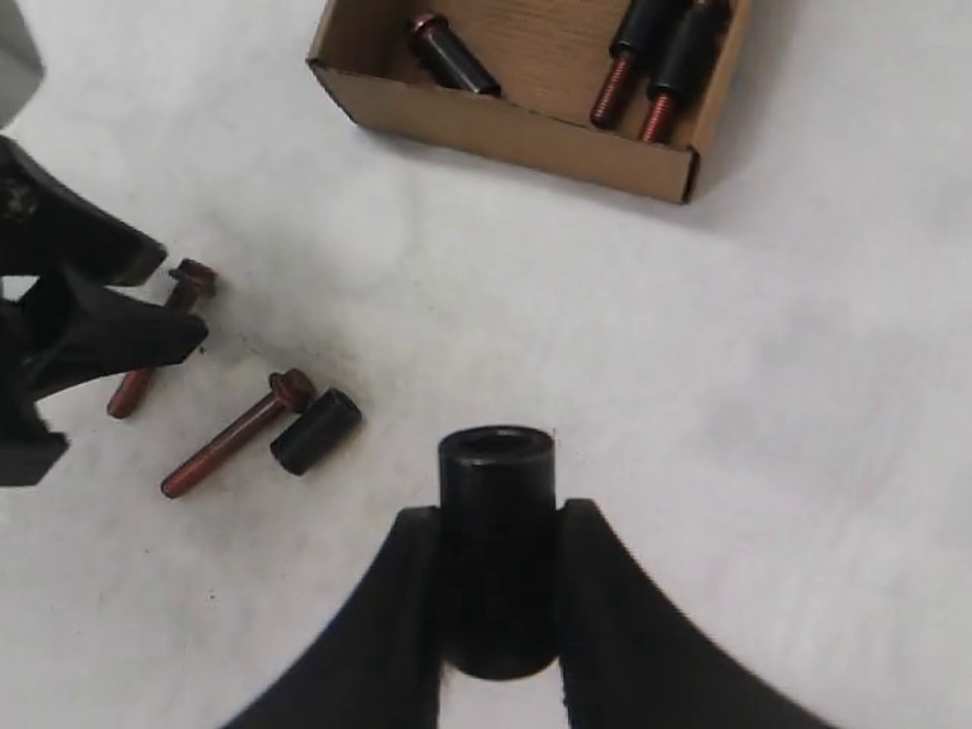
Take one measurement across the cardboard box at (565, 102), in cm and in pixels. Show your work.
Actual size ≈ 16.0 cm
Edge pixels: (334, 102), (722, 102)
Size in pixels = 722 − 334 = 388 px
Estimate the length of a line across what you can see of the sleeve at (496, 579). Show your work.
Actual size ≈ 3.6 cm
Edge pixels: (496, 426), (496, 679)
Size in pixels = 679 − 426 = 253 px
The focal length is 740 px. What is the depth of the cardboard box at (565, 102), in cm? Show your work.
Depth = focal length × actual size ÷ size in pixels = 740 × 16.0 ÷ 388 = 30.5 cm
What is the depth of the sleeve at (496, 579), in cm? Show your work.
Depth = focal length × actual size ÷ size in pixels = 740 × 3.6 ÷ 253 = 10.5 cm
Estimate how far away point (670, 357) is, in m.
0.297
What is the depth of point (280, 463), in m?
0.304
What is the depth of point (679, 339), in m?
0.298
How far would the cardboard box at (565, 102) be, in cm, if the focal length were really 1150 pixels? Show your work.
Depth = focal length × actual size ÷ size in pixels = 1150 × 16.0 ÷ 388 = 47.4 cm
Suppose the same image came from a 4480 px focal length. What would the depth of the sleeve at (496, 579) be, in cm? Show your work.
Depth = focal length × actual size ÷ size in pixels = 4480 × 3.6 ÷ 253 = 63.7 cm
